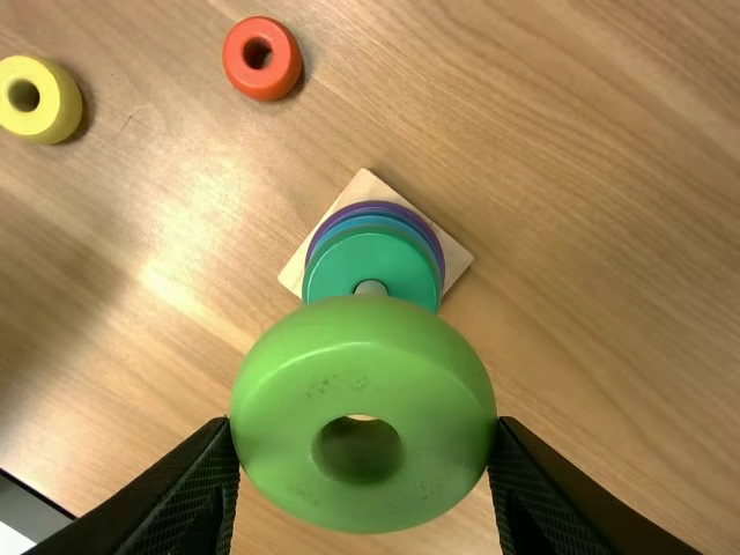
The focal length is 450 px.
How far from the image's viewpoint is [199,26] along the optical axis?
0.859 feet

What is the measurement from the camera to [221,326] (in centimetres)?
29.2

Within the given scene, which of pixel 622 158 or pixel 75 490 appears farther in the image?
pixel 75 490

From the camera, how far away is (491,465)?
9.4 cm

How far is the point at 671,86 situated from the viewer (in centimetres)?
26.0

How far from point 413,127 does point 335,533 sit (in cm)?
28.0

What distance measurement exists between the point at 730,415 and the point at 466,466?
305 mm

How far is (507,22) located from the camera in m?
0.256

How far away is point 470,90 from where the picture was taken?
0.264 m

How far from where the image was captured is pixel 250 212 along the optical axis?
0.917ft

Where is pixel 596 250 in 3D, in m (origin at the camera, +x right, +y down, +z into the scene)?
(0.145, -0.018, 0.278)

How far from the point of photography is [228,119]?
0.887 ft

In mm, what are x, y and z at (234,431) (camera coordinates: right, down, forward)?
(-26, 31, 90)

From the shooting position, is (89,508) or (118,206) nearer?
(118,206)

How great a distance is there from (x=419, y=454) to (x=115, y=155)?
272 mm

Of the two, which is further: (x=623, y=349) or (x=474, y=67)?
(x=623, y=349)

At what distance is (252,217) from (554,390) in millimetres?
225

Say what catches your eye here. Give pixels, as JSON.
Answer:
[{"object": "light green ring", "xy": [359, 359]}, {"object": "dark green ring", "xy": [335, 263]}]
